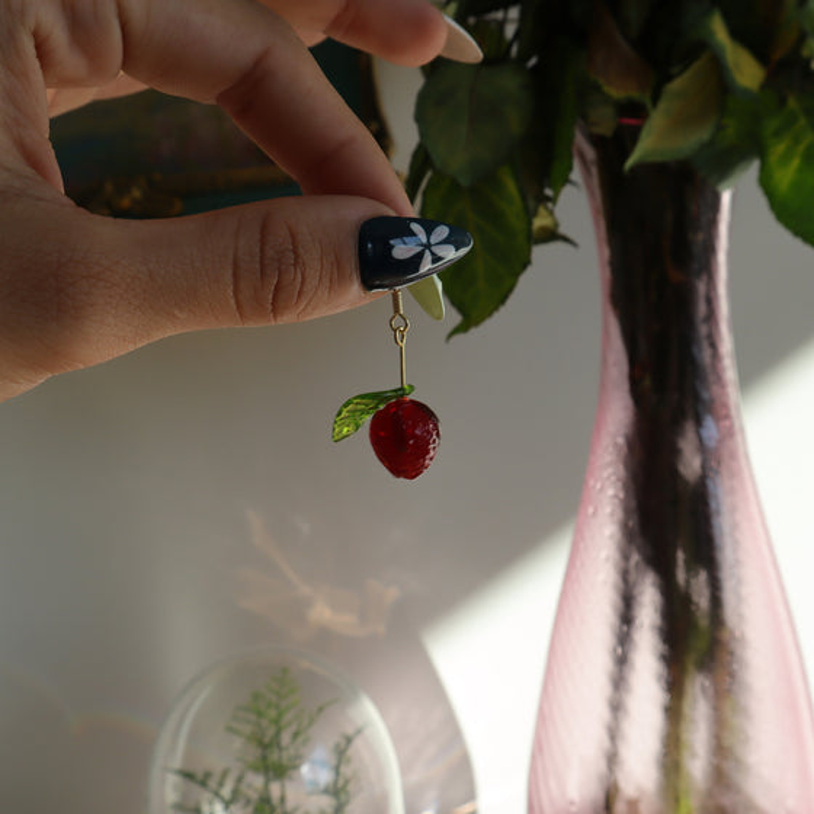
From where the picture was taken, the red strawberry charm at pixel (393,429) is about 23.1 centimetres away.
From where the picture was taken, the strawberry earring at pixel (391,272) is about 21.5 centimetres away.
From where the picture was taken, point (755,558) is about 26.8 centimetres away.
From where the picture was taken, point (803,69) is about 23.9 centimetres away.
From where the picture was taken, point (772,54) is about 23.8 centimetres away.
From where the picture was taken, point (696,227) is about 26.1 centimetres away.
